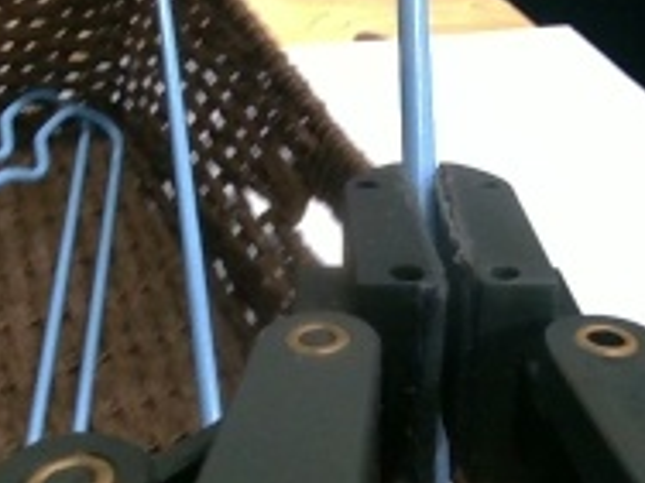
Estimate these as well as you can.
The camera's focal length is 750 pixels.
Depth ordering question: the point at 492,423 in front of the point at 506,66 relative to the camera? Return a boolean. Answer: True
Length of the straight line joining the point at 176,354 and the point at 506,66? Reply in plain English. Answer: Close to 43.9 cm.
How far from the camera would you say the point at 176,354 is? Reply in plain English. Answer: 30.7 cm, roughly.
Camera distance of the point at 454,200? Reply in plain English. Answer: Looks like 10.8 cm.
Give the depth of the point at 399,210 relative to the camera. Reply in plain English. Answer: Its depth is about 10.6 cm.
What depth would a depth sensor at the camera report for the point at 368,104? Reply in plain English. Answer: Roughly 51.4 cm.
